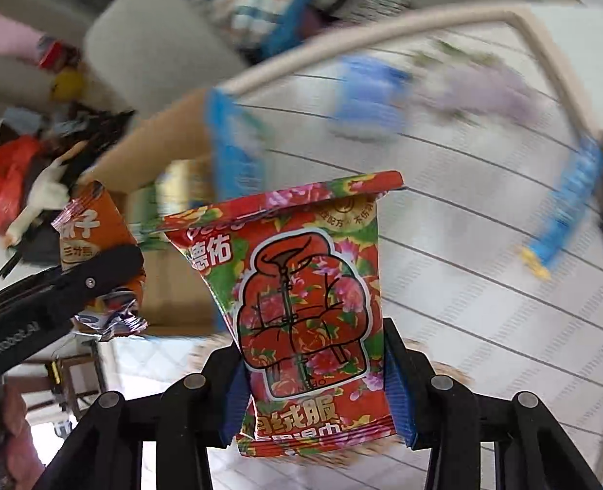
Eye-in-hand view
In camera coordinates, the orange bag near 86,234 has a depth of 13.7 cm.
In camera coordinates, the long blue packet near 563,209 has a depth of 20.3 cm.
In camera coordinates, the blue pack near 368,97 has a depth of 26.9 cm.
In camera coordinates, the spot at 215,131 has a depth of 24.4 cm.
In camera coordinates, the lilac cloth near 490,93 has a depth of 22.6 cm.
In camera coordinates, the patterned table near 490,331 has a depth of 23.8 cm.
